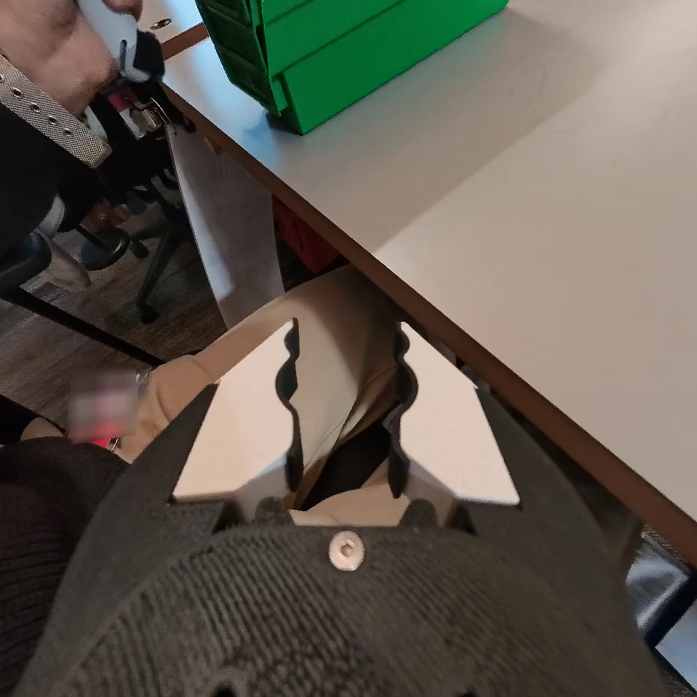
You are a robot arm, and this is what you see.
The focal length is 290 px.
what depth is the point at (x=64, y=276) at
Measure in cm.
90.2 centimetres
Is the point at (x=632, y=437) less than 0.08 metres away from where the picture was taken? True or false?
False
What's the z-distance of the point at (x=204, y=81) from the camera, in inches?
13.9 inches
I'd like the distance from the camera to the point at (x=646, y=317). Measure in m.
0.147 metres
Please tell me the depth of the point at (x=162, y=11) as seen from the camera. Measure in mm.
473 millimetres
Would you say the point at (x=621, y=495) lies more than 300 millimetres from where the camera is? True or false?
False
